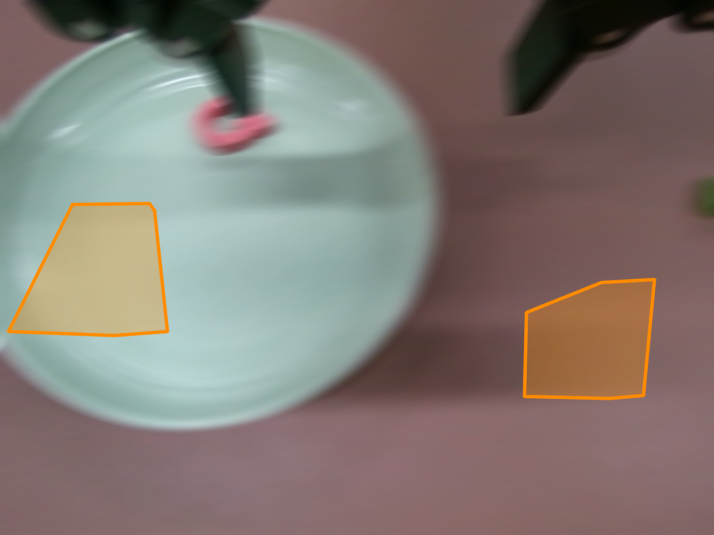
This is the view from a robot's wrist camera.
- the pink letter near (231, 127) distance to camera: 8.7 in.
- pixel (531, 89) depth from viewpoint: 5.1 in.
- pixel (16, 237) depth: 7.4 in.
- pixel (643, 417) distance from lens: 7.5 in.
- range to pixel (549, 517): 7.0 in.
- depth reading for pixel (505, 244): 8.4 in.
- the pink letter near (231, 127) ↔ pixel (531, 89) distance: 5.8 in.
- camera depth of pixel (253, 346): 7.4 in.
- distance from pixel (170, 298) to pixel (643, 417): 8.6 in.
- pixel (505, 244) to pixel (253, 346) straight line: 5.1 in.
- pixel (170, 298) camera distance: 7.6 in.
